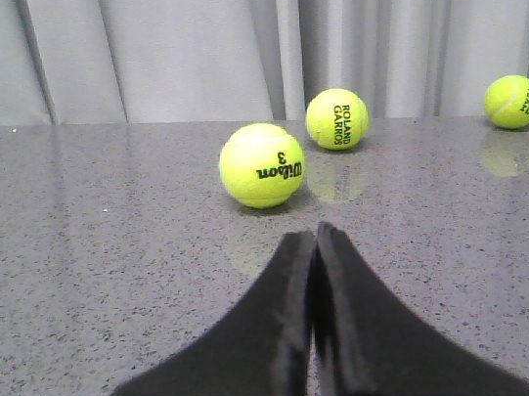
> Does the Wilson ball at pixel <261, 157> surpass 0.04m in width? True or false?
true
